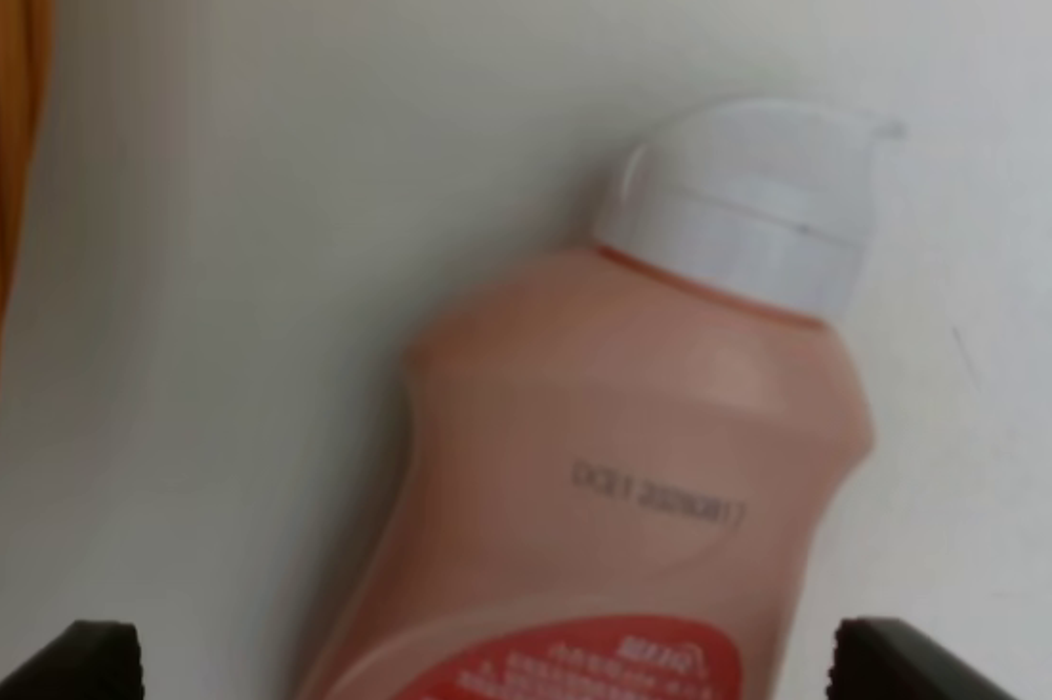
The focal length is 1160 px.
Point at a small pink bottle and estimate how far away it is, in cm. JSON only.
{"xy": [552, 657], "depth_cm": 11.5}
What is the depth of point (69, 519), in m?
0.148
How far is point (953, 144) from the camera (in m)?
0.130
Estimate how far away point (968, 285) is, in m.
0.134
